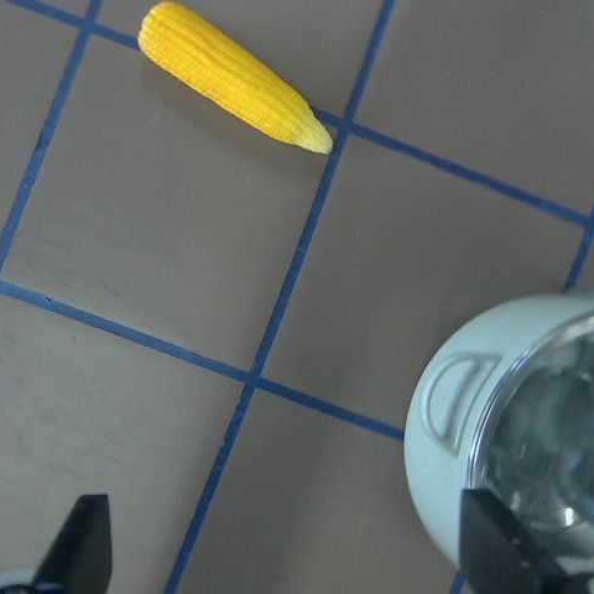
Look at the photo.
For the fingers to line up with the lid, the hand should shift twenty-five centimetres to the right.
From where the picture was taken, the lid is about forty-eight centimetres away.
